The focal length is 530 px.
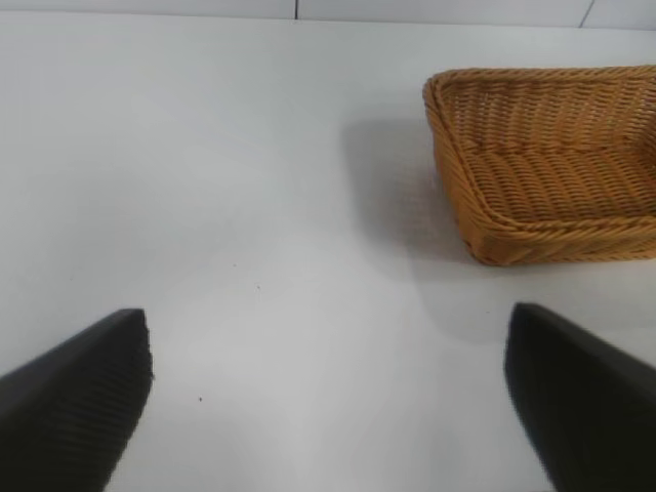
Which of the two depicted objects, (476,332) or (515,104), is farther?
(515,104)

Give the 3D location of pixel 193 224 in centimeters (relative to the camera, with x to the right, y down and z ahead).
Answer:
(-12.3, -0.5, 46.4)

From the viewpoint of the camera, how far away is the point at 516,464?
1.205 feet

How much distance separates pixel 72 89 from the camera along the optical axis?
562 mm

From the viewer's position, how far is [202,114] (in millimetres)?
556

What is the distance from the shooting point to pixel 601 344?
0.325ft

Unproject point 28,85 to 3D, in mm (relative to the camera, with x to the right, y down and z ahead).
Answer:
(-319, -151, 559)

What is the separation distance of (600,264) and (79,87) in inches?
21.35

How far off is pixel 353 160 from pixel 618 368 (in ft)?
1.482

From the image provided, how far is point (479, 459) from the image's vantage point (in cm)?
36.7

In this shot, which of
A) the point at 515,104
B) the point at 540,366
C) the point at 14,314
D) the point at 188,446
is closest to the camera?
the point at 540,366

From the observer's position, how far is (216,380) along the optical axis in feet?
1.258

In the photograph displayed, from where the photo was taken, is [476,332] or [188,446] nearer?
[188,446]

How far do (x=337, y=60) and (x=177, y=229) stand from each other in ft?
0.983

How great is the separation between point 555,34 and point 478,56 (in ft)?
0.433

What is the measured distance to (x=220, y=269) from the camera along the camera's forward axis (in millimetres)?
438

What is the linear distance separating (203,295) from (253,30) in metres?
0.383

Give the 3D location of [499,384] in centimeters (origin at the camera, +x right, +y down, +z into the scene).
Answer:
(12.3, 11.5, 39.9)

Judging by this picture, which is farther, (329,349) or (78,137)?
(78,137)

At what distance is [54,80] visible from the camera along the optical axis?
0.568m

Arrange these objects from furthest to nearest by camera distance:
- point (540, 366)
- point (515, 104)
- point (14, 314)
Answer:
1. point (515, 104)
2. point (14, 314)
3. point (540, 366)

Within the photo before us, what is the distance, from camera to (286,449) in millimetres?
360

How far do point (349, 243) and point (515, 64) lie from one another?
36.9cm
